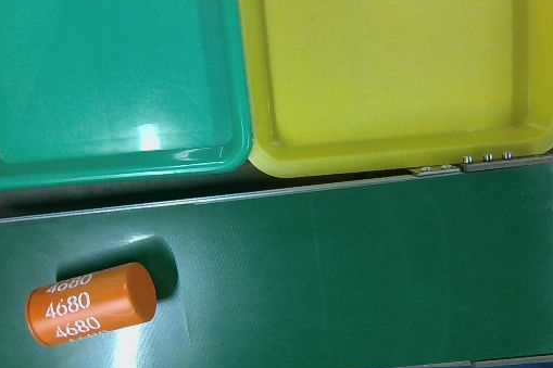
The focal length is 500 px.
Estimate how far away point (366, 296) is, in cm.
39.2
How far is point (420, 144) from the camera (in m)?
0.412
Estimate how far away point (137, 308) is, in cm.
36.8
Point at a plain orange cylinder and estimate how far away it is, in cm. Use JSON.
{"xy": [113, 299], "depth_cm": 36.6}
